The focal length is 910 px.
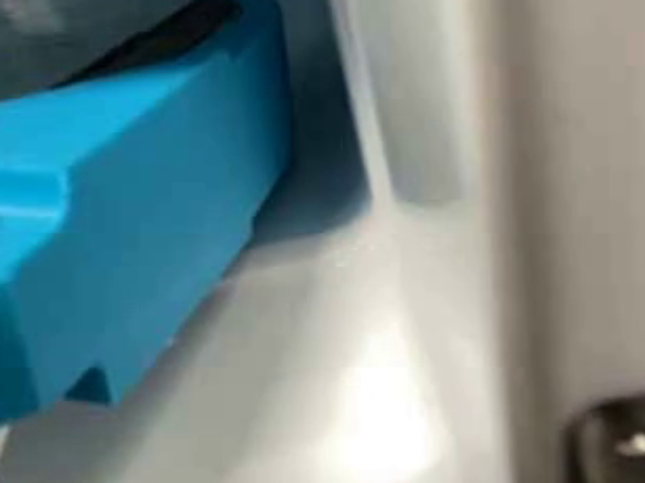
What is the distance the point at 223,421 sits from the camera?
4.70 inches

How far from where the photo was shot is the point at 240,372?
0.123 metres

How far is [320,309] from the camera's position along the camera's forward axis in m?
0.125

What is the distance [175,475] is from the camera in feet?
0.383
